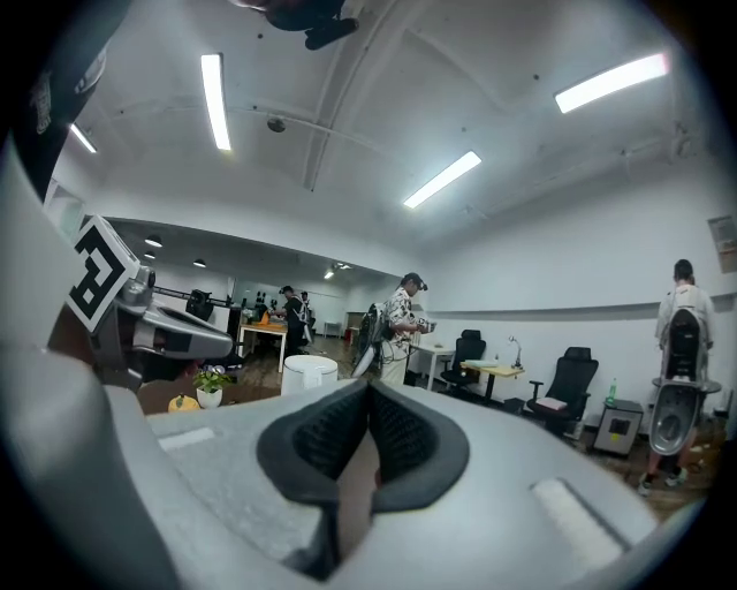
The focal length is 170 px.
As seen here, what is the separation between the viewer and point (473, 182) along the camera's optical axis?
2.070 meters

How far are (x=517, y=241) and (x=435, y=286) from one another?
1.734m

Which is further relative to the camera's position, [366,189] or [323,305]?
[323,305]

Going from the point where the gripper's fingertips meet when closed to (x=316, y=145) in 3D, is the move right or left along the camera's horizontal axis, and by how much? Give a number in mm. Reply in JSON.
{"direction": "left", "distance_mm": 763}

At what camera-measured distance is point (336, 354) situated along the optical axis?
4.619 metres

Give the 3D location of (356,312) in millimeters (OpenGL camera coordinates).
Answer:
(-481, -501, -5342)

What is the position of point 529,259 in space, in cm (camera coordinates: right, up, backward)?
(214.4, 50.4, -187.0)

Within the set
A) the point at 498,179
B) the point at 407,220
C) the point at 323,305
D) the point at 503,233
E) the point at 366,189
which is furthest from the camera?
the point at 323,305

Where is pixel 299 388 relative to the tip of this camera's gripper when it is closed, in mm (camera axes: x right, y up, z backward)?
(-153, -152, -238)

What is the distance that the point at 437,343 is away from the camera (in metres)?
3.275

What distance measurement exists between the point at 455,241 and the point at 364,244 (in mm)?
1771

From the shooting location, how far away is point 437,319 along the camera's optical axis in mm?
3411

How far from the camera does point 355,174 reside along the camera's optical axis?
2.439 meters

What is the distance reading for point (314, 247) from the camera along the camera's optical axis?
279.9 centimetres

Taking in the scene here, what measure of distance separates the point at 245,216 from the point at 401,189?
259.6 centimetres

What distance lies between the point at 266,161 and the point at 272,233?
49.64 inches

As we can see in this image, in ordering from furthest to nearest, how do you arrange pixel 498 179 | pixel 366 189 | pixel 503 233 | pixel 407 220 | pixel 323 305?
1. pixel 323 305
2. pixel 407 220
3. pixel 366 189
4. pixel 503 233
5. pixel 498 179

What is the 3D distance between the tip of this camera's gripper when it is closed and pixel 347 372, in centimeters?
348.3

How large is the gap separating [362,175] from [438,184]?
4.332ft

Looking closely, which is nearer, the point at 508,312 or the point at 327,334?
the point at 508,312

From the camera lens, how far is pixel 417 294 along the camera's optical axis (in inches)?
144.63

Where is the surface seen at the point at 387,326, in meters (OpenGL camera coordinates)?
(0.149, -0.287, -1.641)

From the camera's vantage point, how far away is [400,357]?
5.230 feet

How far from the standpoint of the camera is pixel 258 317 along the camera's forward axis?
324.7 centimetres

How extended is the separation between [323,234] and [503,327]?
128.29 inches

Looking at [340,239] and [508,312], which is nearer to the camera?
[508,312]

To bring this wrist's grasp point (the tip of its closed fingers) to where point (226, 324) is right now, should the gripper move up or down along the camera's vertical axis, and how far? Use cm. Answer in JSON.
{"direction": "down", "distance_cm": 35.0}
